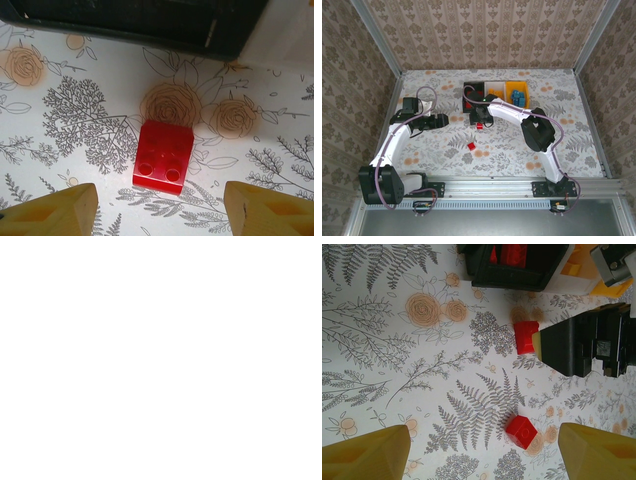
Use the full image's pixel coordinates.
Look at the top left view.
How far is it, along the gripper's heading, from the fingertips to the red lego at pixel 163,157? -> Approx. 1 inch.
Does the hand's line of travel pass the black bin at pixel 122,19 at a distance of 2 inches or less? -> nope
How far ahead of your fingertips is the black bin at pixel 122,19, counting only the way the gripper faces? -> Close to 1 inch.
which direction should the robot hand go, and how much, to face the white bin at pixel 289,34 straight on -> Shift it 2 inches right and 3 inches up.
